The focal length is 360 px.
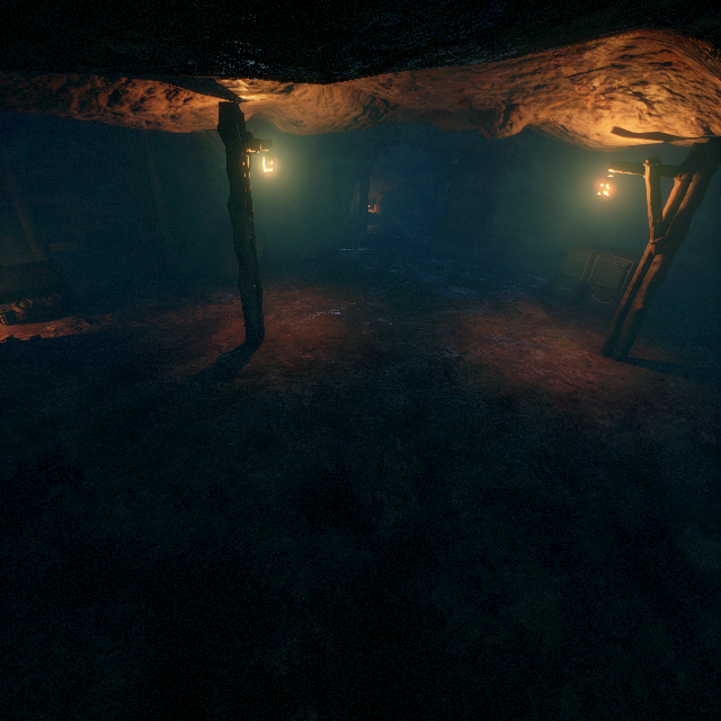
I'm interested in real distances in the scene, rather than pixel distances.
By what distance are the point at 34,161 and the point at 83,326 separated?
19.6 feet

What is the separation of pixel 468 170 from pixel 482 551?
15.0 m

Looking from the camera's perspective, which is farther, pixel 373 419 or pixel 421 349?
pixel 421 349

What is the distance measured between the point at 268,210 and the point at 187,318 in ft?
24.1

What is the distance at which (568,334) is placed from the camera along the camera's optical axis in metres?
9.97

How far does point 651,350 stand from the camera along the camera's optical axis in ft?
30.8

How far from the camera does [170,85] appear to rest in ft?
20.2

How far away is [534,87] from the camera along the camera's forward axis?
249 inches

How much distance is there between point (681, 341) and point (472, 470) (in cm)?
872

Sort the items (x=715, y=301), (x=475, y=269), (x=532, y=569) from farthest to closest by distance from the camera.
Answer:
(x=475, y=269) → (x=715, y=301) → (x=532, y=569)

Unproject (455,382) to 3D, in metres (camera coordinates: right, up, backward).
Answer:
(2.02, -0.47, -7.65)

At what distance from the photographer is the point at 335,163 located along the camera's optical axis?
16203 millimetres

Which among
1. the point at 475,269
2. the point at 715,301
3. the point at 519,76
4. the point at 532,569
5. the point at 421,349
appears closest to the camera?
the point at 532,569

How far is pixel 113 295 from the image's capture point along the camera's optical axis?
10461mm

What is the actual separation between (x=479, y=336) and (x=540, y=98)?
16.7 feet

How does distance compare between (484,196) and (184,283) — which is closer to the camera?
(184,283)

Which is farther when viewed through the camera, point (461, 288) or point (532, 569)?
point (461, 288)

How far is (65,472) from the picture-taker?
5102mm

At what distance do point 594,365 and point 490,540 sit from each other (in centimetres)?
595

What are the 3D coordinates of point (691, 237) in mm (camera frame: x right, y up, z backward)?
(10863, 4053, -11844)

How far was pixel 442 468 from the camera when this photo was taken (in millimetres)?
5496

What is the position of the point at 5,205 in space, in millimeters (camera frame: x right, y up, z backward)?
(-10414, 4539, -10562)

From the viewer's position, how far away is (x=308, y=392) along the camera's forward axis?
7004 mm
